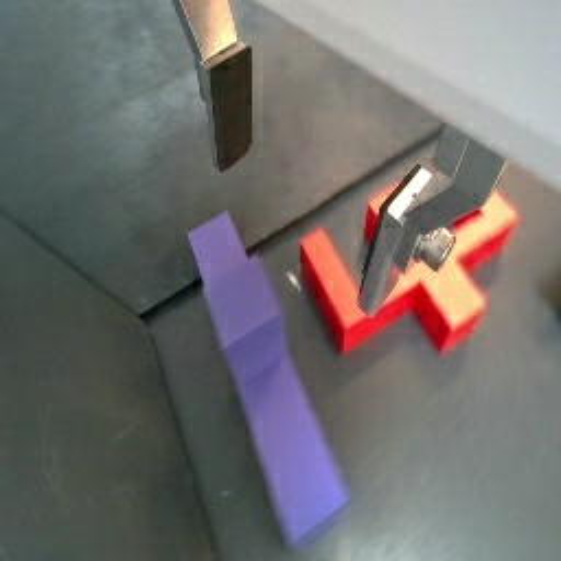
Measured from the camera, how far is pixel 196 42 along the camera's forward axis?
0.383ft

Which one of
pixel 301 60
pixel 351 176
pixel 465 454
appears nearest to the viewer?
pixel 465 454

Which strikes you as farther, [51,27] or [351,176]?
[351,176]

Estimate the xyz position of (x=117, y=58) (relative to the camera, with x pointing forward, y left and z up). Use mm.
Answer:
(262, 121, 130)

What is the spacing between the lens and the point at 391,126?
0.328m

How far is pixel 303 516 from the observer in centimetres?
15.6

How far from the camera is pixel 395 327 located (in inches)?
10.43

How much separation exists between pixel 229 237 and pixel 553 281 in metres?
0.255

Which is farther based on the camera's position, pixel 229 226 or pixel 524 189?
pixel 524 189

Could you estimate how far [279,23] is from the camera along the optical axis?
11.48 inches

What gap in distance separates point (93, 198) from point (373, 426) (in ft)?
0.803

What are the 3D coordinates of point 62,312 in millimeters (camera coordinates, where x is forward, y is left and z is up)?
(232, 144, -15)

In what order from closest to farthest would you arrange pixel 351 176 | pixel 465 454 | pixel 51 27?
pixel 465 454 → pixel 51 27 → pixel 351 176

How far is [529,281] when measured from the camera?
0.889ft

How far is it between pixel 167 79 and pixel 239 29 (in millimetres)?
68

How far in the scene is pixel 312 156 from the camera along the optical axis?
1.015 ft

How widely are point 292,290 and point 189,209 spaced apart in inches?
3.92

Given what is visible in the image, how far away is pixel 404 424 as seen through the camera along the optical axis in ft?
0.766

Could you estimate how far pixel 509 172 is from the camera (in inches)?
12.68

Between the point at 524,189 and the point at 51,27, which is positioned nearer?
the point at 51,27

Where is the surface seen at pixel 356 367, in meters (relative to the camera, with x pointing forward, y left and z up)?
(0.254, -0.061, -0.047)

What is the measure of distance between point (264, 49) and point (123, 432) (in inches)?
9.74

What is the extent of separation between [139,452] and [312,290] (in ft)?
0.507
